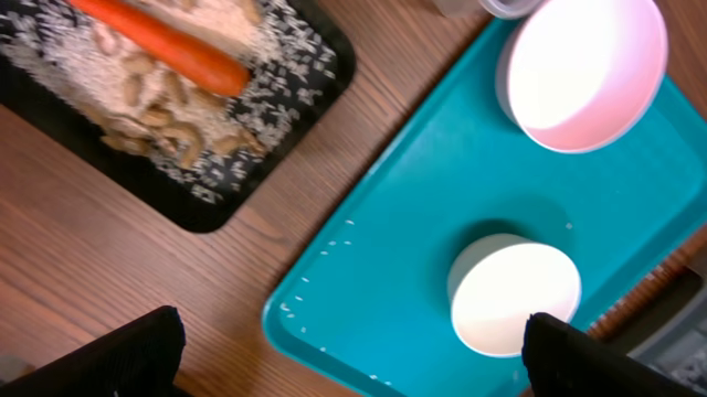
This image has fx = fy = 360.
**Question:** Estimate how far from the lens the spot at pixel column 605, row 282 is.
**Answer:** 38.0 cm.

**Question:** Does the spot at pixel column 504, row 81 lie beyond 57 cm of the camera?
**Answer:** No.

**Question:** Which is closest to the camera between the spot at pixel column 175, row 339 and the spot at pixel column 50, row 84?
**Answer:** The spot at pixel column 175, row 339.

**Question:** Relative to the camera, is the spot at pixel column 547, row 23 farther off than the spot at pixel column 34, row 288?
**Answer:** No.

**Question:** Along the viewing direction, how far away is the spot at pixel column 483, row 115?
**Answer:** 30.7 cm.

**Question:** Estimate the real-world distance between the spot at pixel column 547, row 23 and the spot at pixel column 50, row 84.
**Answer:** 37.5 cm.

